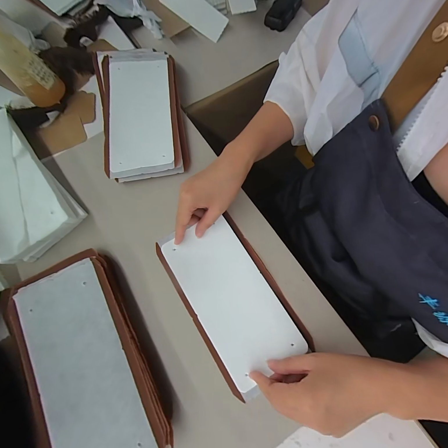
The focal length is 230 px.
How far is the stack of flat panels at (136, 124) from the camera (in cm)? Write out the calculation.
Endpoints: (136, 49), (148, 178)
Actual size ~ 23.9 cm
Size in the image = sqrt((148 - 136)**2 + (178 - 49)**2) = 130 px
Depth = focal length * actual size / size in the image = 230 * 23.9 / 130 = 42.3 cm
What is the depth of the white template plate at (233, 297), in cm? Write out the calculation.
Endpoints: (167, 239), (254, 396)
Actual size ~ 26.6 cm
Size in the image = sqrt((254 - 167)**2 + (396 - 239)**2) = 179 px
Depth = focal length * actual size / size in the image = 230 * 26.6 / 179 = 34.2 cm
